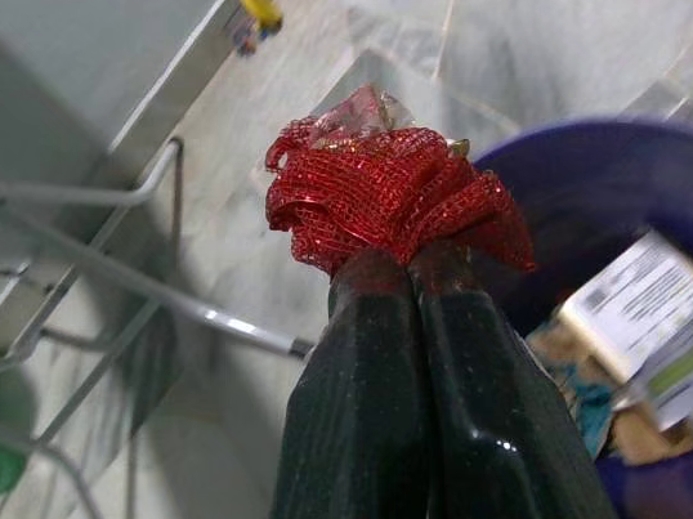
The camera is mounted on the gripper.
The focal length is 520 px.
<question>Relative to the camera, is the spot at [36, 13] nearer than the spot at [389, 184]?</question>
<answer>no</answer>
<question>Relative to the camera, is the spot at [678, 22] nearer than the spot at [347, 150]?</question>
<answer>no</answer>
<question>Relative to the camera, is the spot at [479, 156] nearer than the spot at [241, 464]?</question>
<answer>yes</answer>
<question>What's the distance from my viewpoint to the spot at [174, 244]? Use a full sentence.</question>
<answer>The camera's distance to the spot at [174, 244] comes out to 102.3 centimeters.</answer>
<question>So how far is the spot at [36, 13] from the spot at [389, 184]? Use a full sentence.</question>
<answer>The real-world distance between the spot at [36, 13] and the spot at [389, 184] is approximately 103.1 centimeters.</answer>
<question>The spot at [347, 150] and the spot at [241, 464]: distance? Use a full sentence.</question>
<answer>Going straight from the spot at [347, 150] to the spot at [241, 464] covers 82.5 centimeters.</answer>
